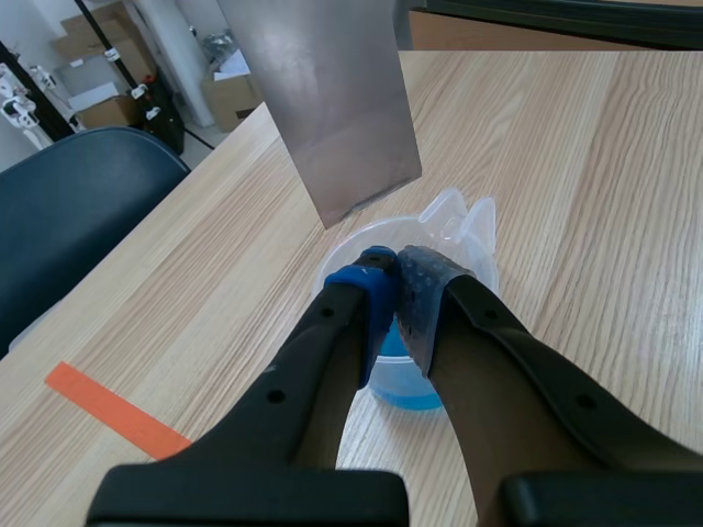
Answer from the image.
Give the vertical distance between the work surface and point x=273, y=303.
Around 0 mm.
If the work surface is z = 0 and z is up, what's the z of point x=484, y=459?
Around 172 mm.
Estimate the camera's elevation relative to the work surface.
Around 257 mm.
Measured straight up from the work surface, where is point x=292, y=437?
Around 205 mm.
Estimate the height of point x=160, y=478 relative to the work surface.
Around 218 mm.
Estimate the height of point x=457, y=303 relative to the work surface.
Around 186 mm.
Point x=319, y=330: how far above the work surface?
Around 196 mm.
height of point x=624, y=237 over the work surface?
Around 0 mm.
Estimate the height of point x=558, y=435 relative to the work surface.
Around 195 mm.
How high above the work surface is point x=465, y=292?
Around 185 mm.
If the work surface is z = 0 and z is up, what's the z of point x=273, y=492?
Around 216 mm.
